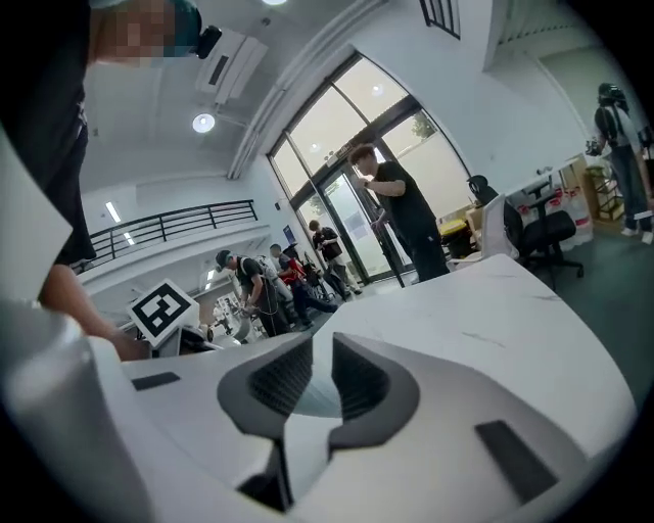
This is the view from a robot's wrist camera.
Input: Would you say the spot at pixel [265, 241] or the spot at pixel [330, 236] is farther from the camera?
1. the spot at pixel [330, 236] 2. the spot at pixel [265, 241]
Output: 2
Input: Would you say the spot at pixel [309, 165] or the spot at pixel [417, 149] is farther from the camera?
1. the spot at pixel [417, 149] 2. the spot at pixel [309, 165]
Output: 2
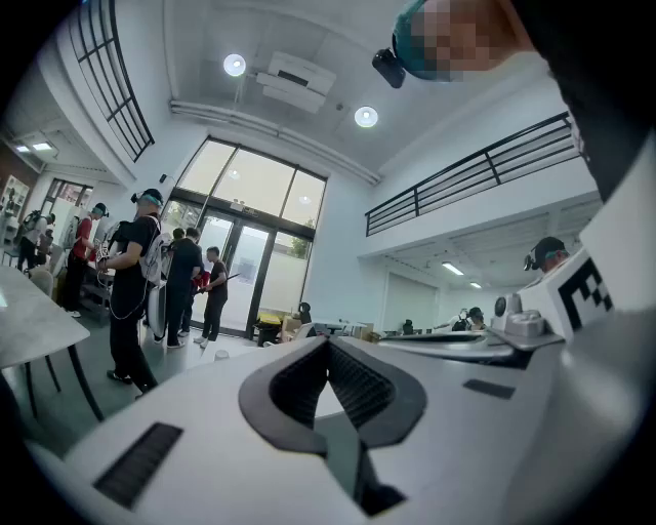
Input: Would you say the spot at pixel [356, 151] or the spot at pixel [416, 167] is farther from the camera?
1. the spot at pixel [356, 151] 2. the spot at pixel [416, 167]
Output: 1
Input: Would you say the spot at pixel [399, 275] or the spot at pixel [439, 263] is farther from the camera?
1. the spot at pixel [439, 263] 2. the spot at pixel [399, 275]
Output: 2
